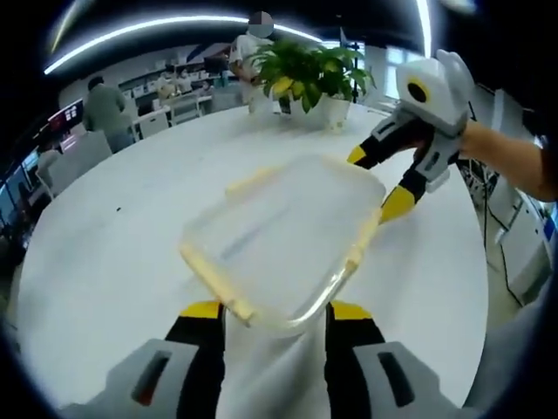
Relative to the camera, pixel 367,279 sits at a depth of 6.3 in.
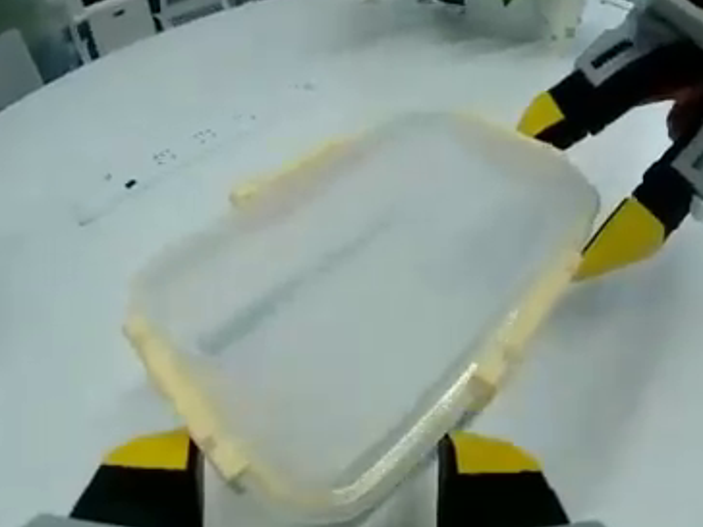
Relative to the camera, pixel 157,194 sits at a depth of 11.0 in.
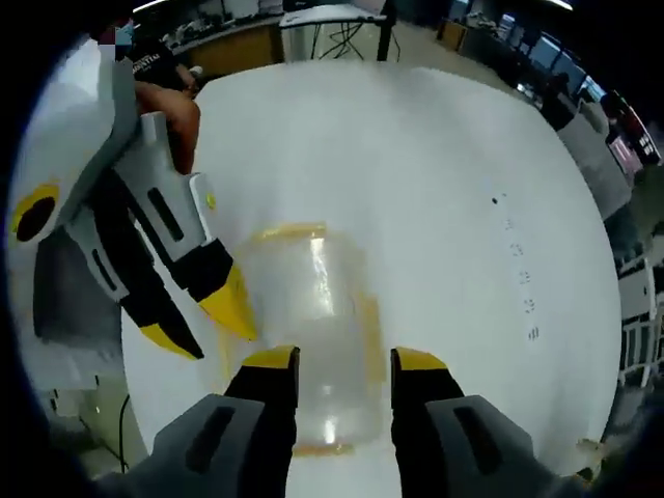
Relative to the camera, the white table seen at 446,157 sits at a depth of 11.7 in.
